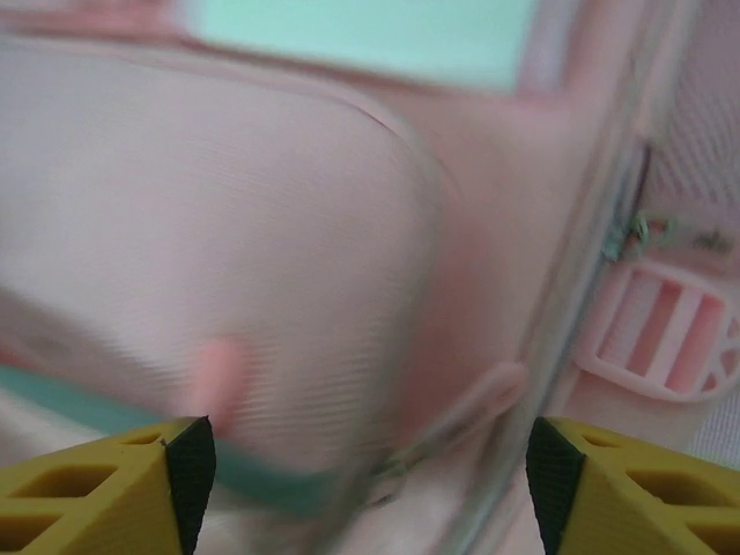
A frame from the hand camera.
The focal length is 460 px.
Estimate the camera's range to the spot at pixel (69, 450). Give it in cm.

About 7.5 centimetres

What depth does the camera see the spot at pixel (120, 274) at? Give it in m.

About 0.128 metres

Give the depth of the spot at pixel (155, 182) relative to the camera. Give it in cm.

About 13.0 centimetres

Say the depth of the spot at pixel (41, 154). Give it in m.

About 0.143 metres

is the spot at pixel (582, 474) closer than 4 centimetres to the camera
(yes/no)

No

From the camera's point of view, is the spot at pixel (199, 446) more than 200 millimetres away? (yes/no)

No

